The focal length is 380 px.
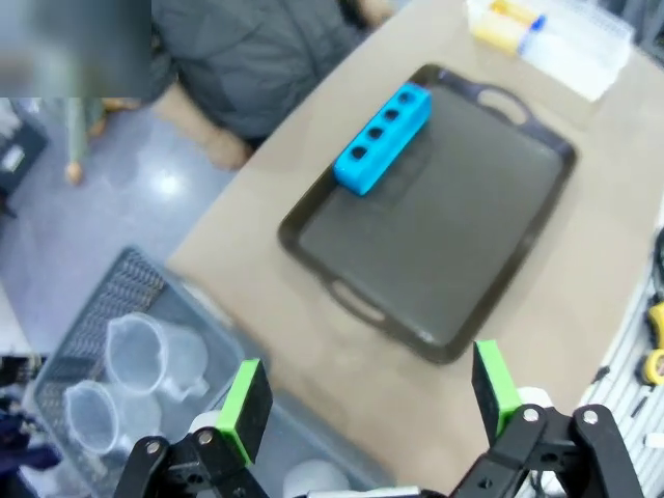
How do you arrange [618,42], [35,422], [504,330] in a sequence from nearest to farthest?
[504,330], [618,42], [35,422]

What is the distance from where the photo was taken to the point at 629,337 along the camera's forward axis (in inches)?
20.68

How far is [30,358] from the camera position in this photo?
82.4 centimetres

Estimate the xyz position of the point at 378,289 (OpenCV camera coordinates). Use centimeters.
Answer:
(5.7, 4.5, 48.3)

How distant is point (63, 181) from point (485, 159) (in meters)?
2.33

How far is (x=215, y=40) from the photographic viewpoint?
0.49 meters

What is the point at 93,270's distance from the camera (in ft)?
5.36

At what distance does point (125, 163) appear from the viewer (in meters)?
1.79

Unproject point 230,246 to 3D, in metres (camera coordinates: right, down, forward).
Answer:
(-0.150, -0.013, 0.535)

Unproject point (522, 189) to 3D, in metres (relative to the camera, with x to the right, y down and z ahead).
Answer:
(0.270, -0.094, 0.489)

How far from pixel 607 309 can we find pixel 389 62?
52.6 cm

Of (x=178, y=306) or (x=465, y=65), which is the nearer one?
(x=178, y=306)

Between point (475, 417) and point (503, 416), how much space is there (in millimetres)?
397

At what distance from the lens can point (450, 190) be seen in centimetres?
50.5

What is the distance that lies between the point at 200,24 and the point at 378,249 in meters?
0.42

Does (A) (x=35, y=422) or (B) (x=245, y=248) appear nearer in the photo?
(B) (x=245, y=248)

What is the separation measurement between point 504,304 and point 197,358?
409 millimetres

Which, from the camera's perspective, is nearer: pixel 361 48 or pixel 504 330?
pixel 504 330

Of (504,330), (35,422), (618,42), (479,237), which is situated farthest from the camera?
(35,422)

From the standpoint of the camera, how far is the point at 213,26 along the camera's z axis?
47.3cm

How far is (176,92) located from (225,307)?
386 millimetres

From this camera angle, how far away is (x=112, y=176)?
1784 millimetres

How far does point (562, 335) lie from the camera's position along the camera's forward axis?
0.43 metres
